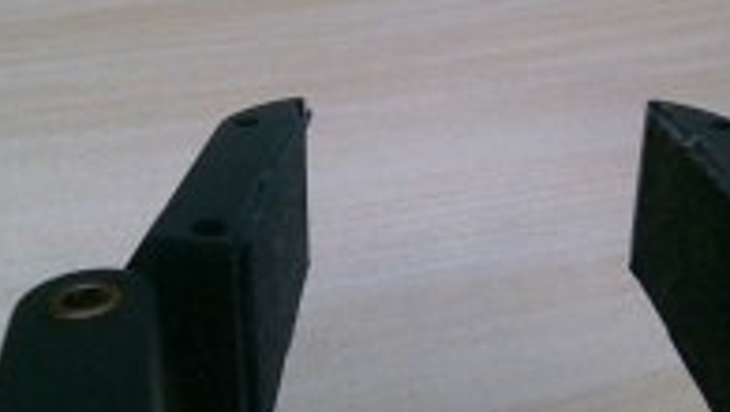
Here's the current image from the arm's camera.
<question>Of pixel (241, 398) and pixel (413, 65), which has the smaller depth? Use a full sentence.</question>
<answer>Of pixel (241, 398) and pixel (413, 65), nearest the camera position is pixel (241, 398).</answer>
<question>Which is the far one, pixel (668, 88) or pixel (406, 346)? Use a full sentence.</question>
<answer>Comparing pixel (406, 346) and pixel (668, 88), the more distant object is pixel (668, 88).</answer>
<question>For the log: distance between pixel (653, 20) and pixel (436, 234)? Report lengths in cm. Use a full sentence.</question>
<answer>The distance of pixel (653, 20) from pixel (436, 234) is about 10.7 cm.</answer>
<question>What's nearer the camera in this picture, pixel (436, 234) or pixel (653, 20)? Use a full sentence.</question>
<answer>For pixel (436, 234) versus pixel (653, 20), closer to the camera is pixel (436, 234).</answer>
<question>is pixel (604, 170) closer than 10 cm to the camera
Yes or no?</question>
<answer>no</answer>
